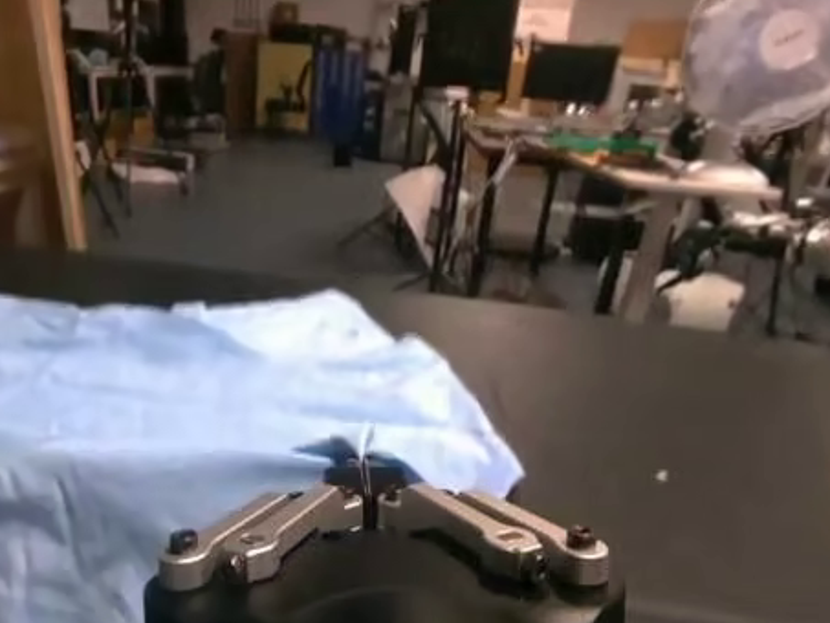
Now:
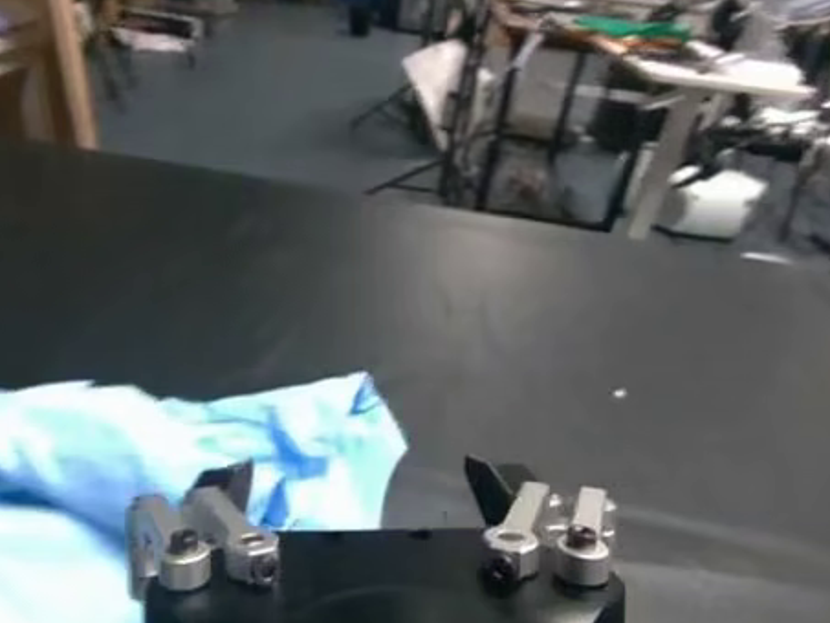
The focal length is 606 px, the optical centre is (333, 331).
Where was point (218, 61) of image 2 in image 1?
[211, 191]
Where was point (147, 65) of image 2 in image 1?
[142, 195]
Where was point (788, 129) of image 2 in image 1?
[764, 227]
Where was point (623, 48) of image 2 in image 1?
[594, 161]
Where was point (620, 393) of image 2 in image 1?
[659, 475]
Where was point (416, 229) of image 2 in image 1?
[413, 316]
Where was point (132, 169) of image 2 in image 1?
[118, 266]
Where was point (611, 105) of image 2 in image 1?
[585, 220]
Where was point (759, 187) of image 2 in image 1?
[739, 289]
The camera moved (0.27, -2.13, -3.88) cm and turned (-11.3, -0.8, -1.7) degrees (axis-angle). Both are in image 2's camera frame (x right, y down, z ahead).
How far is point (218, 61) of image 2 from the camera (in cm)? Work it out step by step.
Match in image 1: (211, 191)
Lens distortion: small
Without the rotation = (211, 191) rotated by (11.3, 0.8, 1.7) degrees = (218, 54)
Parallax in y = 54 - 61 = -7 px, too small to triangulate
Depth by eye ~ 409.9 cm
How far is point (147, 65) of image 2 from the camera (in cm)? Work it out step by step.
Match in image 1: (142, 195)
Lens distortion: small
Without the rotation = (142, 195) rotated by (11.3, 0.8, 1.7) degrees = (145, 57)
Parallax in y = 57 - 65 = -8 px, too small to triangulate
Depth by eye ~ 386.3 cm
